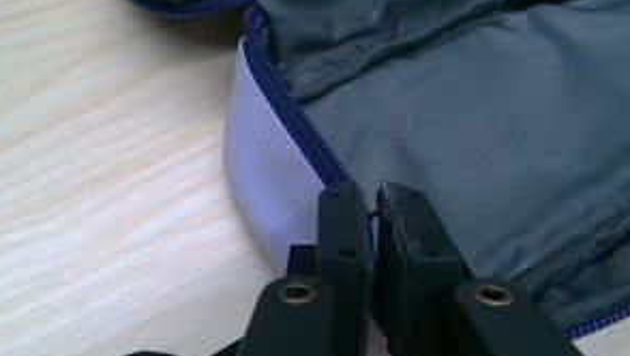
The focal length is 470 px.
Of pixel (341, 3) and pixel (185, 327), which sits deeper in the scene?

pixel (341, 3)

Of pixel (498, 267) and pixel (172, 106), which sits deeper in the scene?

pixel (172, 106)

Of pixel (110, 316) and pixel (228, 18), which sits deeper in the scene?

pixel (228, 18)

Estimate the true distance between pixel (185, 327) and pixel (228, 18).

12.5 cm

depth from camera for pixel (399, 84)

17.1 cm

